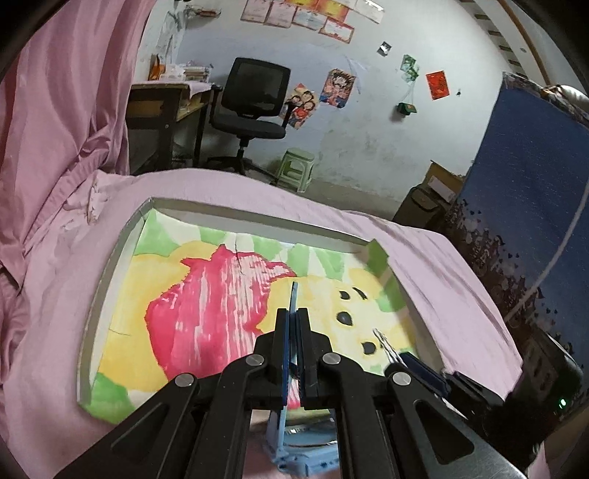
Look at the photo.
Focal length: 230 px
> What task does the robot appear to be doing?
It seems to be handling a light blue object at a tray with a cartoon print.
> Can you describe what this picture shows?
Black gripper fingers reach over a pale-rimmed tray with a colourful cartoon print on a pink cloth, with a black office chair and a decorated wall in the background.
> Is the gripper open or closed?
The gripper looks closed or nearly closed, with its black fingers close together.
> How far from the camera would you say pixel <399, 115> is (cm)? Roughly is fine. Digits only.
189
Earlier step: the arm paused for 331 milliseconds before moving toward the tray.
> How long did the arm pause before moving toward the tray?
It paused for 331 milliseconds.
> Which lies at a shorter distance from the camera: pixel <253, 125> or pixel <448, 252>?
pixel <448, 252>
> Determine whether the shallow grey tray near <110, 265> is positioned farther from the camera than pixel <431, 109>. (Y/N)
N
